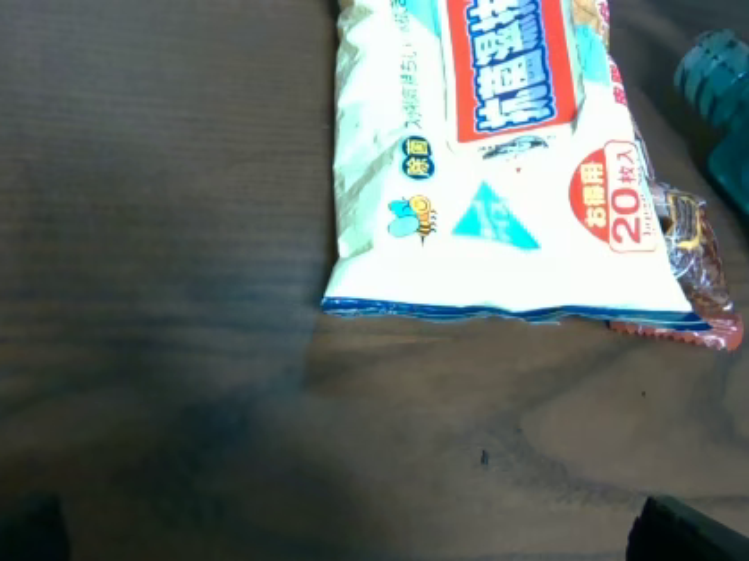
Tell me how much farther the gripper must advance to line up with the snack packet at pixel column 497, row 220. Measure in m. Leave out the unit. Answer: 0.117
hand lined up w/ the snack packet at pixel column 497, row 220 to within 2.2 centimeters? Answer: No.
